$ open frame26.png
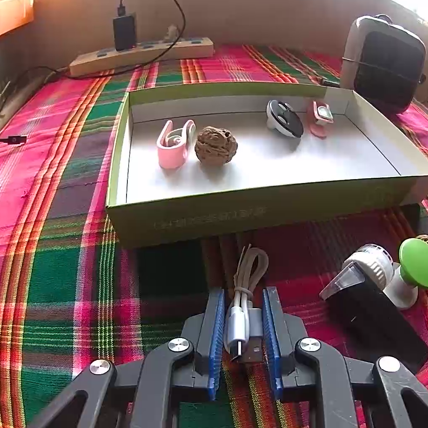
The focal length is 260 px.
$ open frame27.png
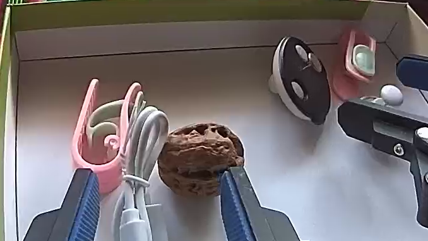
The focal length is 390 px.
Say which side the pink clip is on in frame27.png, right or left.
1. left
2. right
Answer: 1.
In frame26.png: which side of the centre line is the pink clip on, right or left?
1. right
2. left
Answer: 1.
